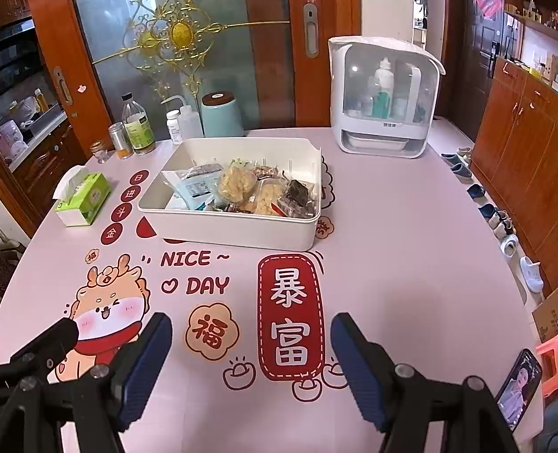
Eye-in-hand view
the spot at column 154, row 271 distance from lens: 44.0 centimetres
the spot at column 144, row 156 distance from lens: 72.7 centimetres
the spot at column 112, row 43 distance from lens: 55.3 centimetres
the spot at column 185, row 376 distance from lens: 31.5 centimetres
